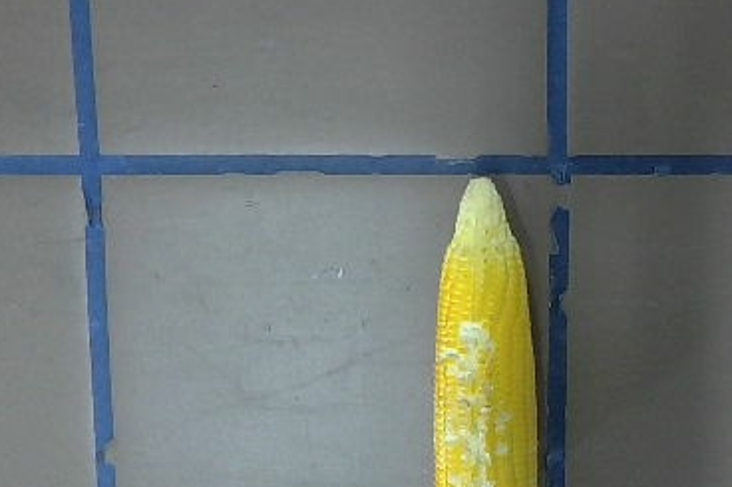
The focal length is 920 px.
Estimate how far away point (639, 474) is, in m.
0.495
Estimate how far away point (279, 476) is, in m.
0.493
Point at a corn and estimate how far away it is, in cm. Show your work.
Position in the image: (482, 410)
Opposite edges: (436, 365), (534, 365)
Size in pixels = 534 - 436 = 98 px
Physical size: about 4.9 cm
Distance = focal length * physical size / size in pixels = 920 * 4.9 / 98 = 46.0 cm
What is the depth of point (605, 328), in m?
0.484
